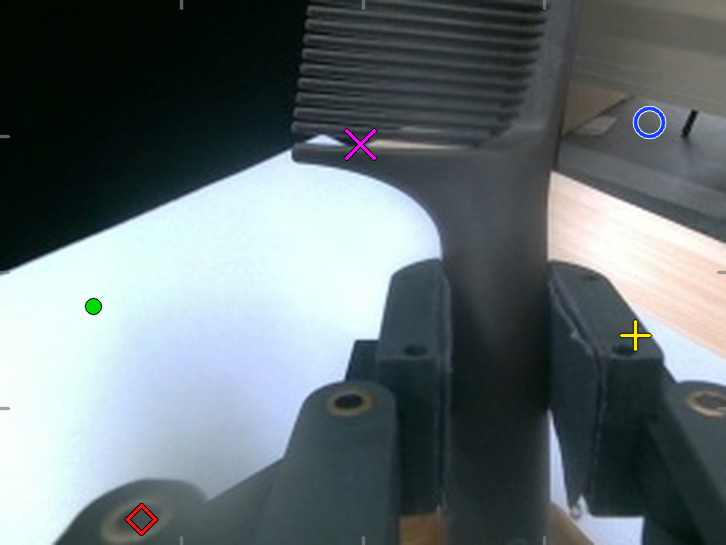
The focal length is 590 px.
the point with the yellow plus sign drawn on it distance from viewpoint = 73 mm.
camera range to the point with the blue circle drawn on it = 1819 mm.
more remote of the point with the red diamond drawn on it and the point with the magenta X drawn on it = The point with the magenta X drawn on it.
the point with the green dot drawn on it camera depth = 352 mm.
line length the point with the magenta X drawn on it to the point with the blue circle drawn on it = 2023 mm.
